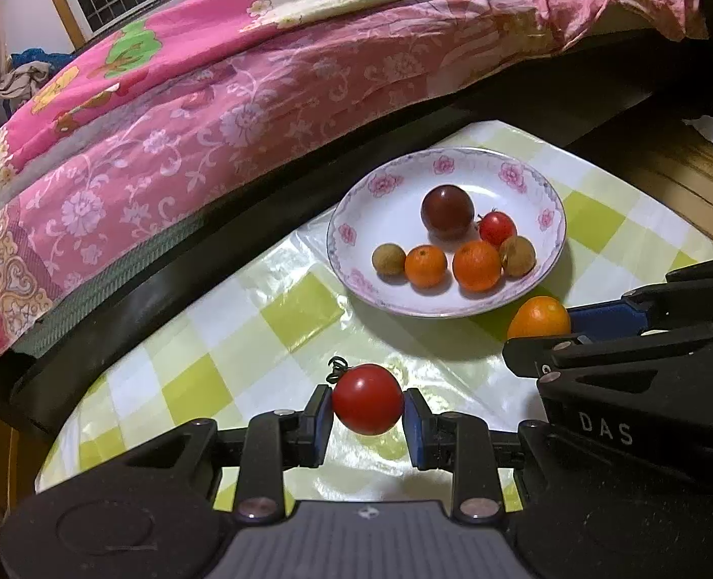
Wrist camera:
The dark plum at <447, 211> has a depth from the camera of 10.7 inches.
The depth of the pink floral quilt at <224, 104> is 11.2 inches.
The estimated depth of the red tomato at <368, 399> from the camera is 5.4 inches.
The distance from the camera to the white floral plate at <364, 209> is 12.7 inches.
The mandarin at <539, 318> appears at a camera distance of 6.2 inches.
From the lens, the small table at <293, 306> is about 12.0 inches away.
The surface at <378, 51> appears at a camera distance of 12.2 inches.
